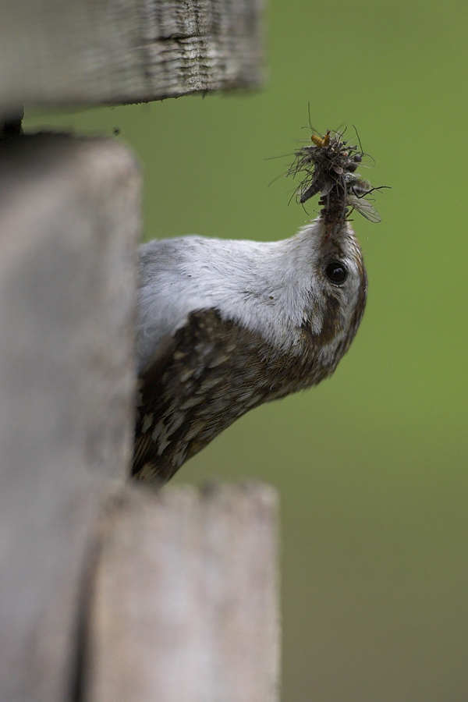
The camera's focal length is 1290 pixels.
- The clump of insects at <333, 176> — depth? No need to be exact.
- It's roughly 19 cm from the lens.
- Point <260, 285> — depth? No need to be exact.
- It's roughly 19 cm from the lens.
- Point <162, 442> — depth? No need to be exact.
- It's roughly 18 cm from the lens.
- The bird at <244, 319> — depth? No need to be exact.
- It's roughly 18 cm from the lens.
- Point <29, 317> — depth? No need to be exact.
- It's roughly 12 cm from the lens.
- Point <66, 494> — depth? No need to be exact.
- It's roughly 13 cm from the lens.
